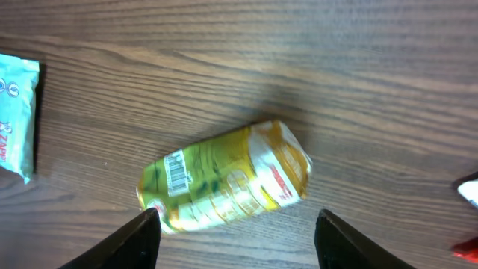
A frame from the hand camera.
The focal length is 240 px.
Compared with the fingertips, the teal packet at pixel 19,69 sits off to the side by 0.213 m to the left.
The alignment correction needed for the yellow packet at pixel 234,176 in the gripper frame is 0.002 m to the left and 0.024 m down.
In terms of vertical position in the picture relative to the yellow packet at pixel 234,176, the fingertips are further down.
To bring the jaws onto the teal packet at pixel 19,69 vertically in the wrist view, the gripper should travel 0.030 m up.
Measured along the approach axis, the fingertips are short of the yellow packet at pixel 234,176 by 0.065 m.
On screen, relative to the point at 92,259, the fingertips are higher.
